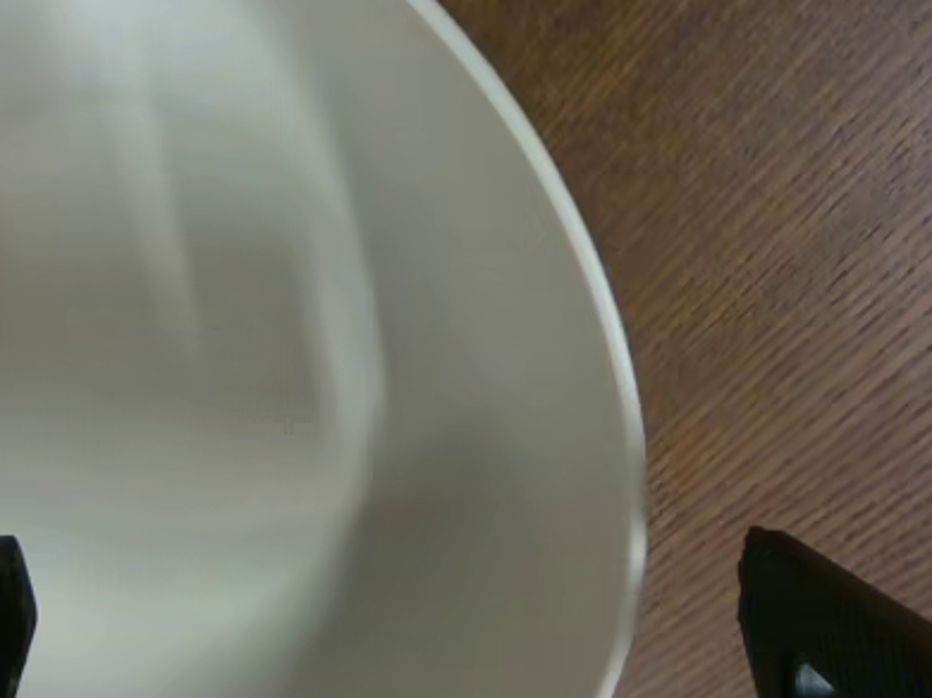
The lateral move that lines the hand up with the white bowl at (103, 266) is 2 in to the left.
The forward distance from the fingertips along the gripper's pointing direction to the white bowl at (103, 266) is 3 in.
